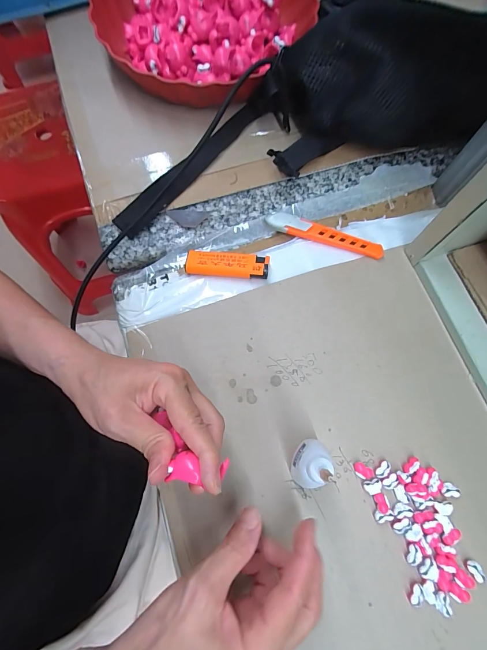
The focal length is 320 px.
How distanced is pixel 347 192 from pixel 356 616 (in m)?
0.380

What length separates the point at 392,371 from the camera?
0.293m

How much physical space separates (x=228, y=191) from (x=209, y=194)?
0.021m

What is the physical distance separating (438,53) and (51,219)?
2.415 feet

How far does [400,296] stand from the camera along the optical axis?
317 millimetres

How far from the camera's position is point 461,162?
313 millimetres

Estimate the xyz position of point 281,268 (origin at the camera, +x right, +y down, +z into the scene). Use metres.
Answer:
(0.038, -0.056, 0.321)

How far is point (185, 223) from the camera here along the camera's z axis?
33.6 cm

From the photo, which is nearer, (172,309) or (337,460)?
(337,460)

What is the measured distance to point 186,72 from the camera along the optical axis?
0.355 m

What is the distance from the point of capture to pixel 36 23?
1225 mm

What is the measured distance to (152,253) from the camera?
33.3 cm

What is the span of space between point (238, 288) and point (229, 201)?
0.339 ft

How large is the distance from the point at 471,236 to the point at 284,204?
7.22 inches

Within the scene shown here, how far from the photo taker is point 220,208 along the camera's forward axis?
34.8cm

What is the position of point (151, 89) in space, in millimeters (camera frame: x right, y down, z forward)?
(-102, -261, 360)

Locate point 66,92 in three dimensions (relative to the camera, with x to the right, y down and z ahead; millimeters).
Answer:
(-209, -275, 383)

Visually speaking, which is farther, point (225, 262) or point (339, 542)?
point (225, 262)

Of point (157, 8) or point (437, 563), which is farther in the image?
point (157, 8)

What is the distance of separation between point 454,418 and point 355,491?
0.358 ft

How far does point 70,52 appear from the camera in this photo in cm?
40.1
